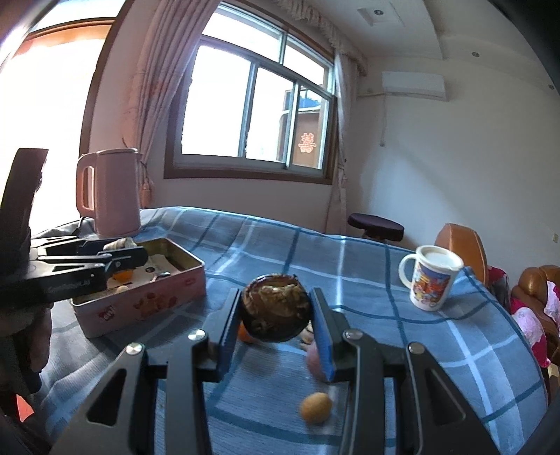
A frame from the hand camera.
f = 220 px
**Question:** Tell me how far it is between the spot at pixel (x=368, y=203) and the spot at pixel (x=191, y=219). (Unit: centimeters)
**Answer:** 239.6cm

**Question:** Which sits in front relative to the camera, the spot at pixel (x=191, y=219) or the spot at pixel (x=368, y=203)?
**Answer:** The spot at pixel (x=191, y=219)

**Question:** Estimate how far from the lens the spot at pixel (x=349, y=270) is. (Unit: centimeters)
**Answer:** 40.8cm

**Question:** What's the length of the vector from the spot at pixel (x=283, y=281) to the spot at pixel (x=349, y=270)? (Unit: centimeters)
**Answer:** 33.2cm

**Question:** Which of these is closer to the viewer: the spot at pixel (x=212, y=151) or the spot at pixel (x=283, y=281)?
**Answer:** The spot at pixel (x=283, y=281)

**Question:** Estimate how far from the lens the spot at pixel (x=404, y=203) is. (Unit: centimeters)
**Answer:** 210.6cm

